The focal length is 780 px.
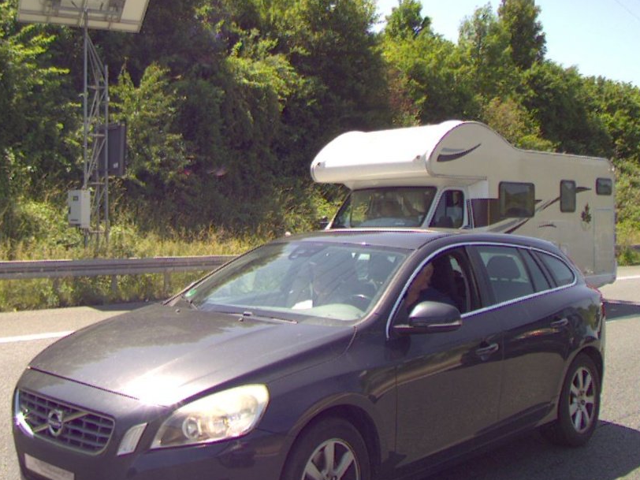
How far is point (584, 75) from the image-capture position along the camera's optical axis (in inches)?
2278

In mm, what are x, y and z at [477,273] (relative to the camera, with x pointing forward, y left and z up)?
(5005, -921, -196)

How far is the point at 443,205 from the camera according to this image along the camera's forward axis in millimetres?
13164

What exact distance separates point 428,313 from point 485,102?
132ft

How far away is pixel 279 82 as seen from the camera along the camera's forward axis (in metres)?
28.1

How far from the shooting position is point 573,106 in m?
53.6

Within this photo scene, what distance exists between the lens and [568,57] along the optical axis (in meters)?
57.1

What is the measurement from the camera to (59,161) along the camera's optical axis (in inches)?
756

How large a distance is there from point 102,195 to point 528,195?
33.4ft

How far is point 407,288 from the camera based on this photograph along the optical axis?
433 centimetres

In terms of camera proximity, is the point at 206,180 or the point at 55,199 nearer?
the point at 55,199

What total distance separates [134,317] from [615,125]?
59.0 m

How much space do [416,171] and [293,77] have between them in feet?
57.4

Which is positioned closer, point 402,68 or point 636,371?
point 636,371

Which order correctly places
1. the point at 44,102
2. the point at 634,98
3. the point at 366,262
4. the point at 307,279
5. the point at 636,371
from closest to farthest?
the point at 366,262 < the point at 307,279 < the point at 636,371 < the point at 44,102 < the point at 634,98

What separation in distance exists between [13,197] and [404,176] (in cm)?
948

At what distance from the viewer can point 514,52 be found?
54.6m

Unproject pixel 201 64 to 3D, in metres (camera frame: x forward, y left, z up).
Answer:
(24.84, 3.82, 5.44)

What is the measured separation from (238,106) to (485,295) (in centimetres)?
2130

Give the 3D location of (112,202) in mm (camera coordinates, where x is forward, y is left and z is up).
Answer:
(19280, 5261, 916)

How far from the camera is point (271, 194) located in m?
25.1

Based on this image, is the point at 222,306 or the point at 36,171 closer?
the point at 222,306

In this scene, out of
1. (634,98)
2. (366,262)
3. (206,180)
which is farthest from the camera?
(634,98)
